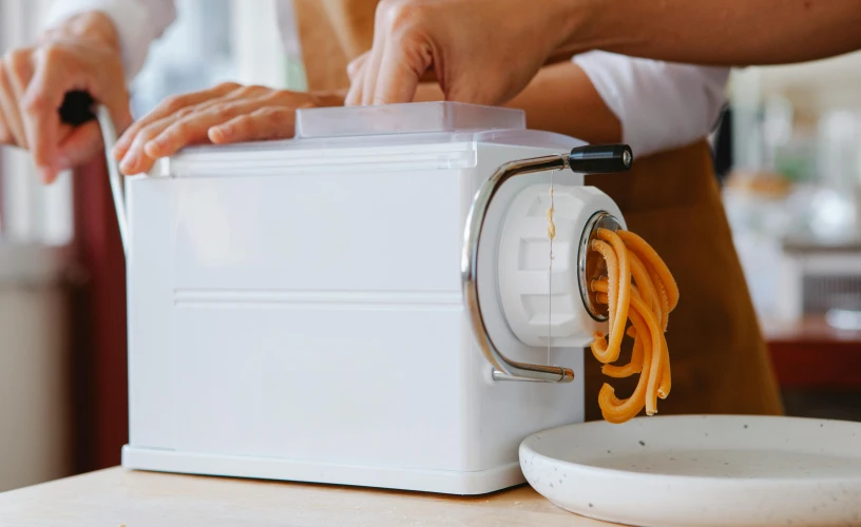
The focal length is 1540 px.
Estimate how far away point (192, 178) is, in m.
0.815
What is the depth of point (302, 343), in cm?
78.2
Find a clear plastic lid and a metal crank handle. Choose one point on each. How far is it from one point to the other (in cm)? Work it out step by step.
Clear plastic lid: pixel (403, 119), depth ≈ 77.2 cm
Metal crank handle: pixel (473, 241), depth ≈ 71.0 cm
Gap across the image ≈ 7.0 cm
Depth gap = 77.2 - 71.0 = 6.2 cm
Straight-line distance = √(gap across the image² + depth gap²) = √(7.0² + 6.2²) = 9.4 cm
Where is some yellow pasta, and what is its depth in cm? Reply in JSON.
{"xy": [643, 321], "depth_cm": 73.5}
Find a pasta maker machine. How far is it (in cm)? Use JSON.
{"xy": [361, 296], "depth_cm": 76.7}
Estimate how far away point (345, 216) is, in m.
0.771
